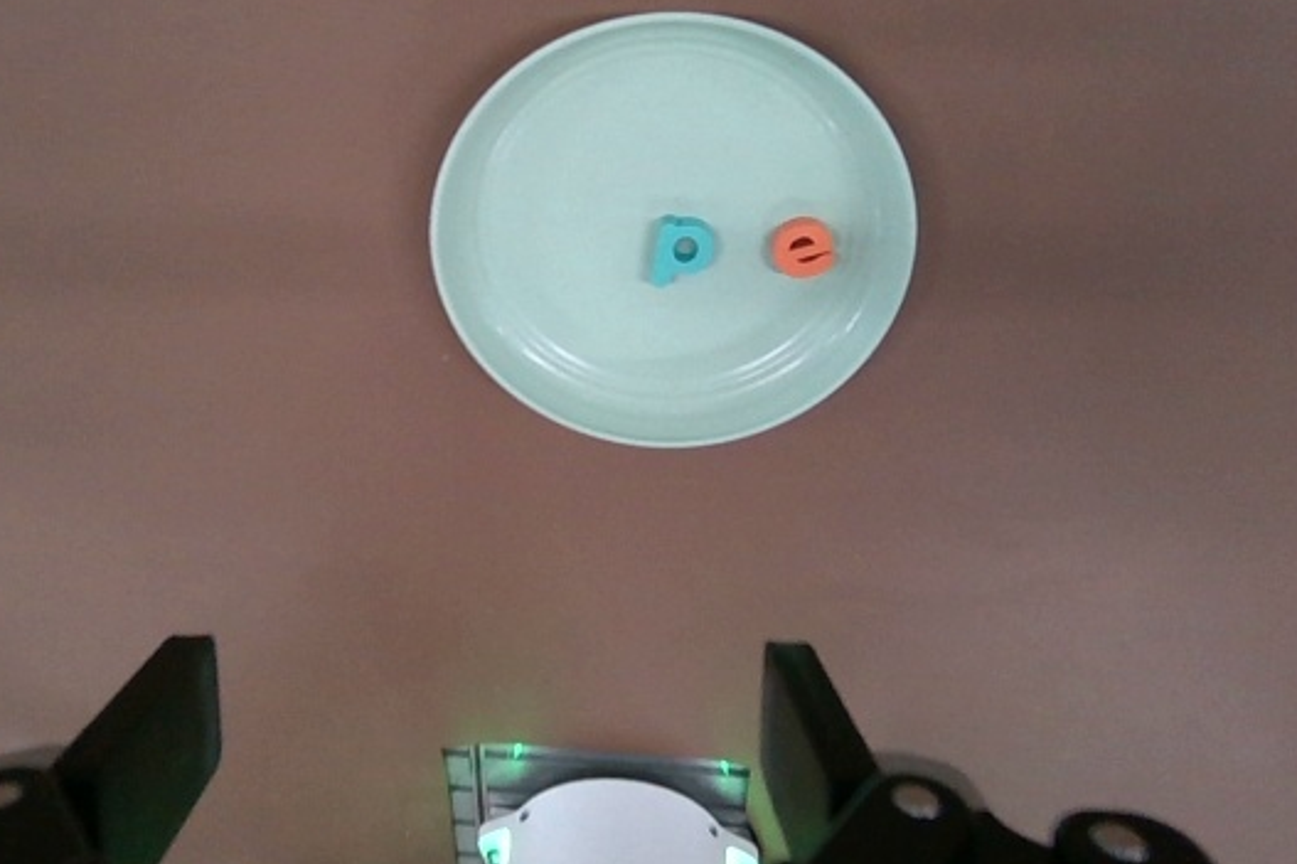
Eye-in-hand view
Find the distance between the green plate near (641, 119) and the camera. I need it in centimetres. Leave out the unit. 39
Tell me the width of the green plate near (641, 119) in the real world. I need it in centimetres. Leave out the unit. 20
